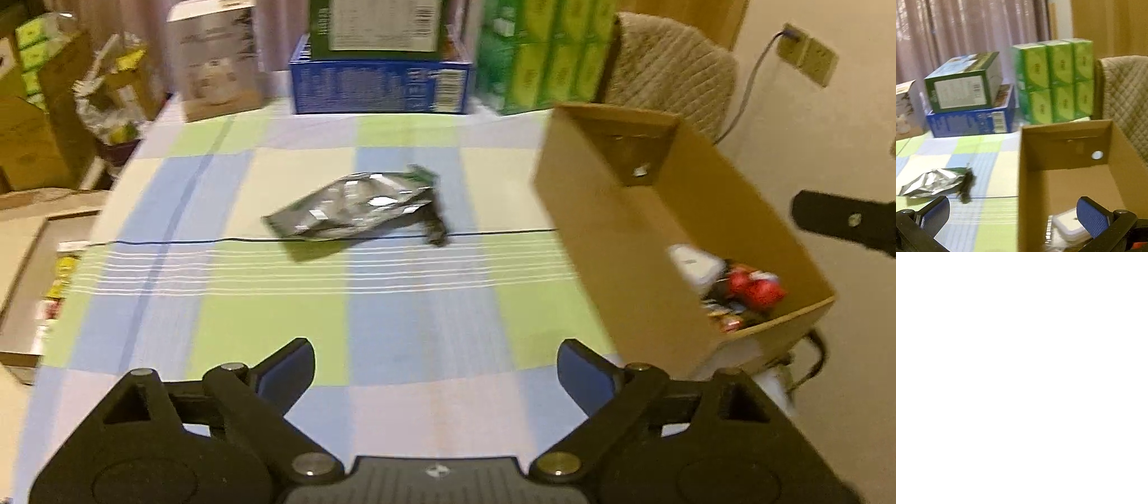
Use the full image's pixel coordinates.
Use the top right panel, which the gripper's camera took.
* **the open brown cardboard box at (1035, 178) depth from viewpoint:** 51.7 centimetres.
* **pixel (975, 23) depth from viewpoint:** 148.5 centimetres.
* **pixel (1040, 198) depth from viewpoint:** 46.2 centimetres.
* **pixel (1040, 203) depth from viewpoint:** 45.1 centimetres.
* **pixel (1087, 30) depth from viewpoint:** 72.0 centimetres.
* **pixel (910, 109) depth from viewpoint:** 70.8 centimetres.
